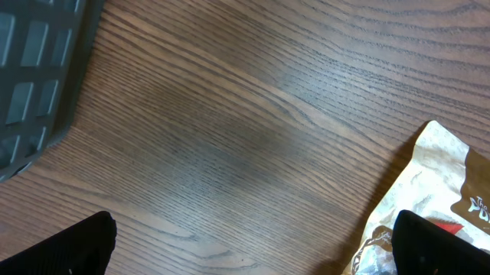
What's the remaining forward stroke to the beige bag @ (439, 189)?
8.3 centimetres
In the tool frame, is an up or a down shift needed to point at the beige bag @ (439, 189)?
down
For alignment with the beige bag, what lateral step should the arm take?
15.0 centimetres right
